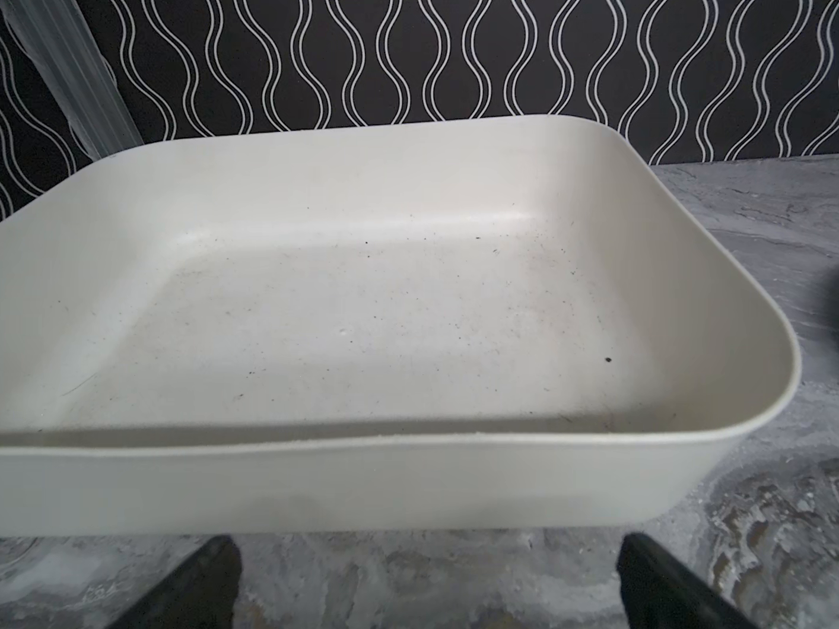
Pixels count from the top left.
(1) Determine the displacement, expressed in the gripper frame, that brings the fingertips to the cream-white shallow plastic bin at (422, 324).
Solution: left 0.4 cm, then down 2.1 cm, then forward 16.4 cm
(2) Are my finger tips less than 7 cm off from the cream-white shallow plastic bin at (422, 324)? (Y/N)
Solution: N
